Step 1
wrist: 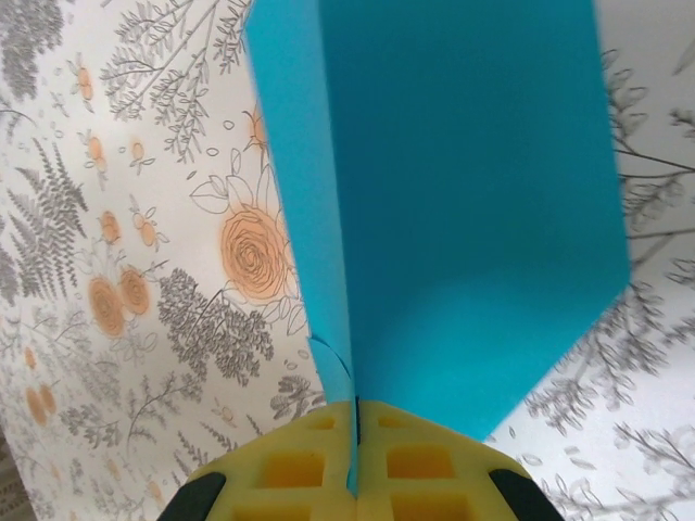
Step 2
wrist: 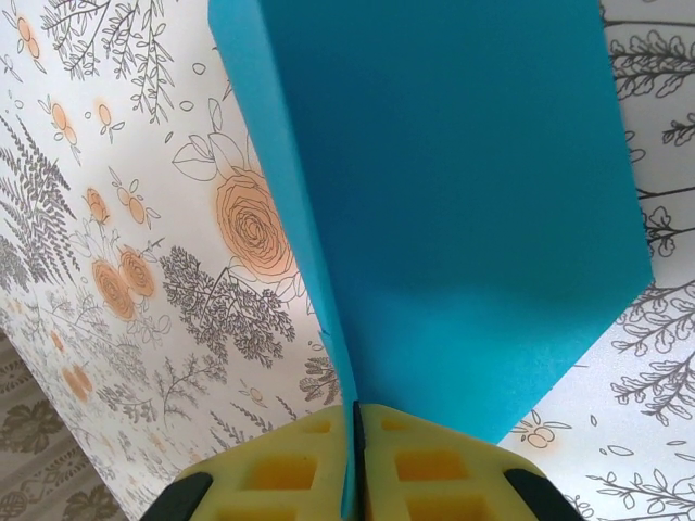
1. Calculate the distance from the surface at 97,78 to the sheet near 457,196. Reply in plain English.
The distance of the surface at 97,78 from the sheet near 457,196 is about 16.0 cm.
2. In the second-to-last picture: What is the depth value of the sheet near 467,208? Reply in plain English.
From the lens, the sheet near 467,208 is about 11.1 cm away.
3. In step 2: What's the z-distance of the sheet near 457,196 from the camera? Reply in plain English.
The sheet near 457,196 lies at roughly 9.3 cm from the camera.
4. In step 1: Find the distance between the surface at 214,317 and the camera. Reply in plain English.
As far as I can tell, the surface at 214,317 is 20.6 cm from the camera.
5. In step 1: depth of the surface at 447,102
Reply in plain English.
The distance from the camera to the surface at 447,102 is 10.7 cm.
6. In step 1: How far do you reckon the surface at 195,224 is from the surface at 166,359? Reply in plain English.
The 3D distance between the surface at 195,224 and the surface at 166,359 comes to 9.0 cm.
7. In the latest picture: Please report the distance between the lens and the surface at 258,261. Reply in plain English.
The surface at 258,261 is at a depth of 15.9 cm.
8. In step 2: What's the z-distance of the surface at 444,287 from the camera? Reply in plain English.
As far as I can tell, the surface at 444,287 is 10.3 cm from the camera.
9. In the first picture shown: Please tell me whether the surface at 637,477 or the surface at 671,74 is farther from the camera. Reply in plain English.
Between the surface at 637,477 and the surface at 671,74, the object deeper in the scene is the surface at 637,477.
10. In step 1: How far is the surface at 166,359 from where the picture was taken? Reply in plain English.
Along the camera's viewing axis, the surface at 166,359 is 24.0 cm out.
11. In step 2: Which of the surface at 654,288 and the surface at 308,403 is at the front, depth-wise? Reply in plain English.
Of the surface at 654,288 and the surface at 308,403, nearest the camera position is the surface at 654,288.
